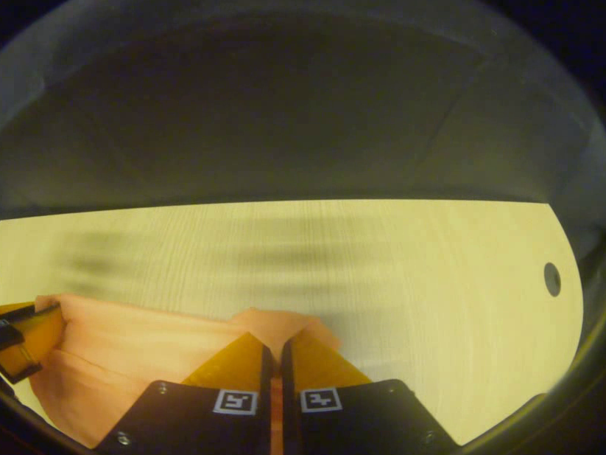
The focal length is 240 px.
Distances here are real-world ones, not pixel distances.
The distance from pixel (x=347, y=115) to pixel (x=171, y=194) is 9.6 inches.
Straight-line distance, pixel (x=178, y=237) to pixel (x=205, y=108): 6.5 inches.
Pixel (x=178, y=237) appears at a camera distance of 9.8 inches.
The estimated depth of pixel (x=205, y=108) from the camera is 6.8 inches.
